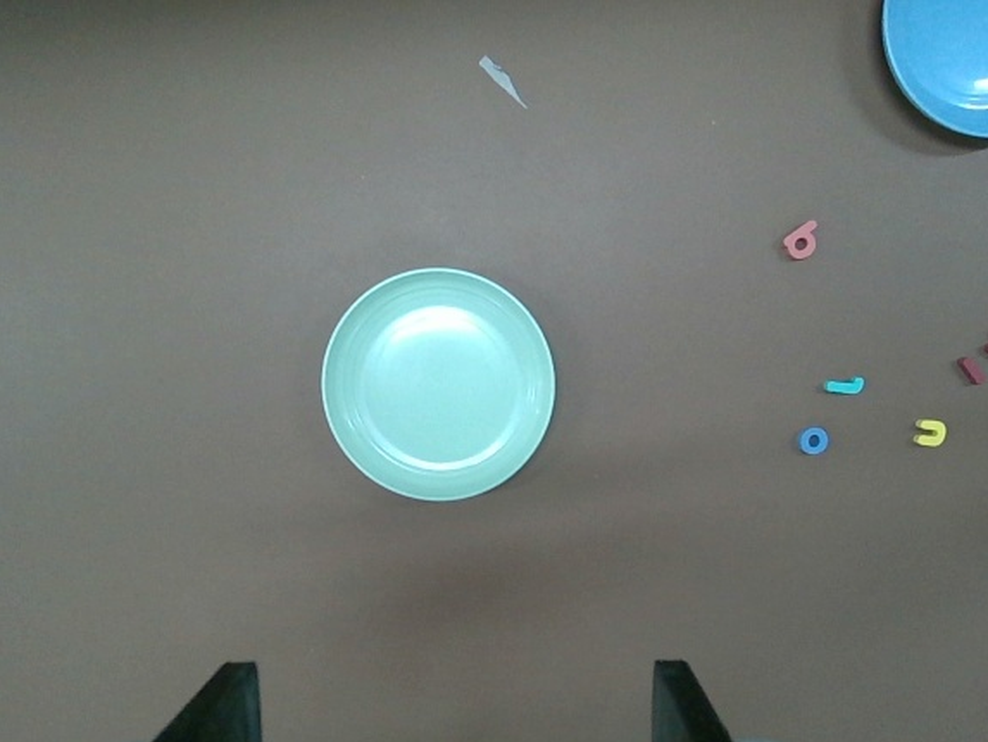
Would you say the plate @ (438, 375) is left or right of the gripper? Left
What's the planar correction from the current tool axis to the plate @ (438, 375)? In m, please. Left by 0.044 meters; up by 0.065 meters
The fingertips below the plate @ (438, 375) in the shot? Yes
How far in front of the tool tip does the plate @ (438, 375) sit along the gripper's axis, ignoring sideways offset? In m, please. 0.429 meters
